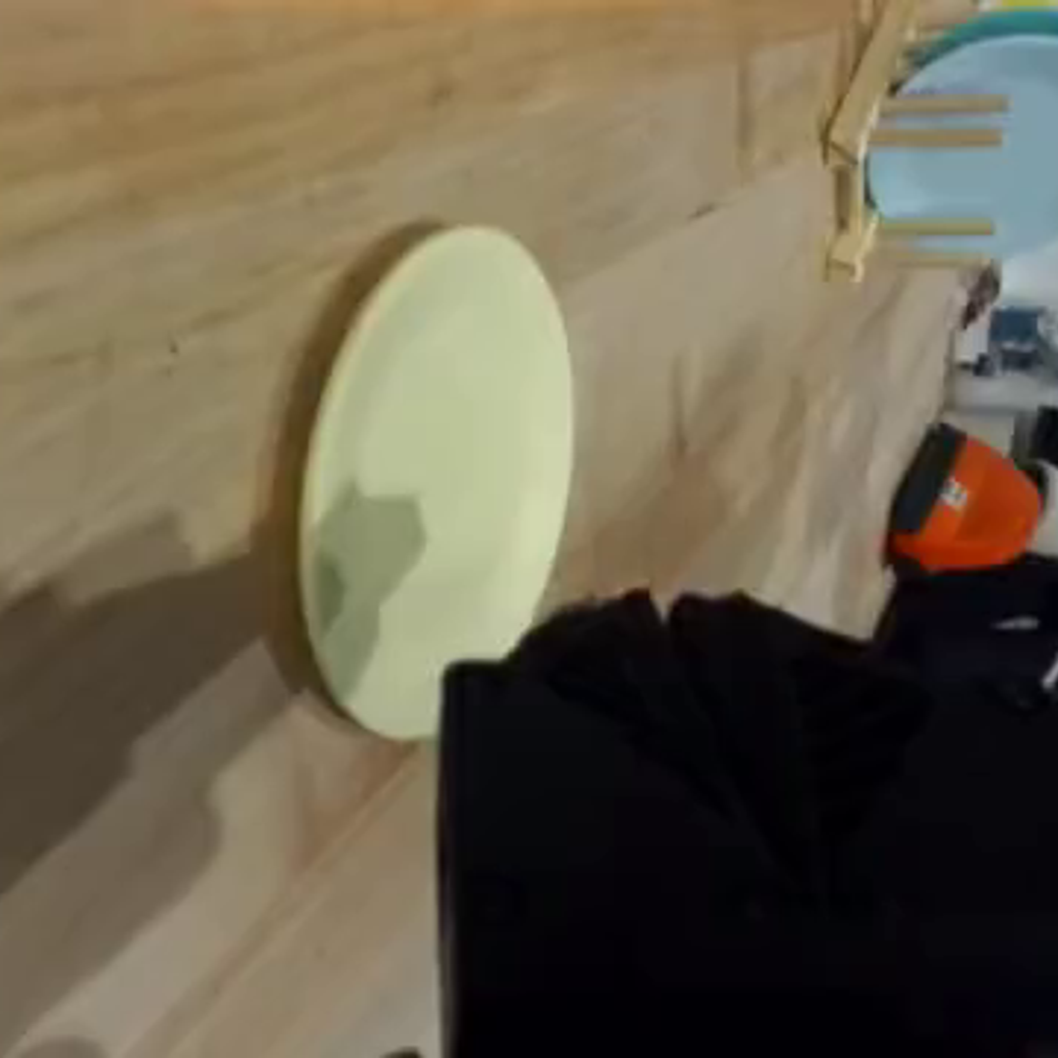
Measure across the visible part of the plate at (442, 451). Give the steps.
True size ≈ 11.3 cm
Opposite edges: (386, 736), (487, 231)
Apparent size = sqrt((487 - 386)^2 + (736 - 231)^2) = 515 px
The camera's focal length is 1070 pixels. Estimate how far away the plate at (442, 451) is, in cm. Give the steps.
Distance = focal length * true size / apparent size = 1070 * 11.3 / 515 = 23.5 cm
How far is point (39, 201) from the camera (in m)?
0.145
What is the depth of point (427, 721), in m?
0.253
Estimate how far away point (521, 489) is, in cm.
27.8
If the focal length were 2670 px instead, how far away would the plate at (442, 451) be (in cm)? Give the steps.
Distance = focal length * true size / apparent size = 2670 * 11.3 / 515 = 58.6 cm
